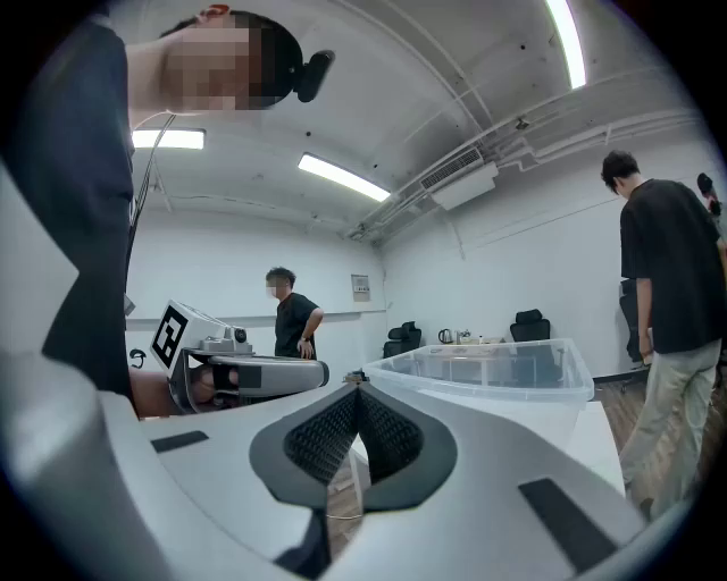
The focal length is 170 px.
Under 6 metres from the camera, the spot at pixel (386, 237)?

Yes

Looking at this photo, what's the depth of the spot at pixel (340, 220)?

It's roughly 2.85 metres from the lens.

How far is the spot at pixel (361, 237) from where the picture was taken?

Maybe 3.43 metres.

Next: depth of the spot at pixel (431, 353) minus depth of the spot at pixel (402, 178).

Estimated -1.66 metres.

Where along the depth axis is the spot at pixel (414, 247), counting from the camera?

The spot at pixel (414, 247) sits about 3.20 metres away.

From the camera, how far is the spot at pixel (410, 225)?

3.17 metres or so.

